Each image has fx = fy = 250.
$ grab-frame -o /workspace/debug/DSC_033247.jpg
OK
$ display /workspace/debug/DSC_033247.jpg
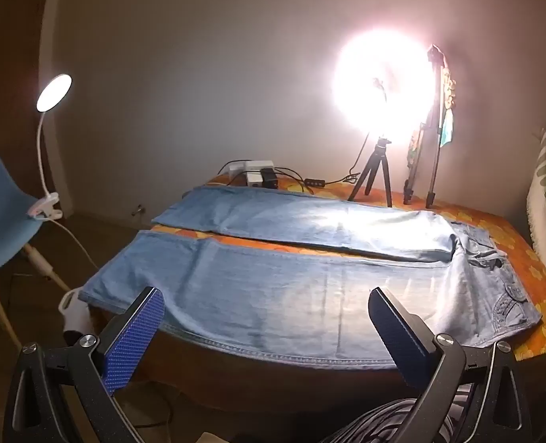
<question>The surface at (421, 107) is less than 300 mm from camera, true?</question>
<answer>No</answer>
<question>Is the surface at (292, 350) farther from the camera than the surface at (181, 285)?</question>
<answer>No</answer>
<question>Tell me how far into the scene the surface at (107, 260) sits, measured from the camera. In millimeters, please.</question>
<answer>940 mm</answer>
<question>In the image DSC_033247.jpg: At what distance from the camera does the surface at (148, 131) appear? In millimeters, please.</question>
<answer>839 mm</answer>
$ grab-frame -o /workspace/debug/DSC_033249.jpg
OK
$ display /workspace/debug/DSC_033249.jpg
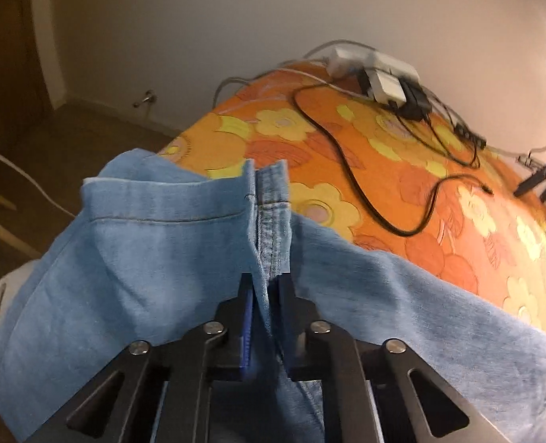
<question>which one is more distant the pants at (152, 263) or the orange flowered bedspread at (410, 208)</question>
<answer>The orange flowered bedspread</answer>
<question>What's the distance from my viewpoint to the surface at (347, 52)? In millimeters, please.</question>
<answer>295 mm</answer>
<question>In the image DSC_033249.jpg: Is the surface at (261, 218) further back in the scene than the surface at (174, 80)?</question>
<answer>No</answer>
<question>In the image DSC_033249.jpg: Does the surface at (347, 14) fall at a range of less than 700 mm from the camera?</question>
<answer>Yes</answer>
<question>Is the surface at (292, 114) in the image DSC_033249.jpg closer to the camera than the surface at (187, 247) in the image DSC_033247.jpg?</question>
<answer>Yes</answer>
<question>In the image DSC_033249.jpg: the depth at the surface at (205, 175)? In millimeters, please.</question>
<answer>178 mm</answer>
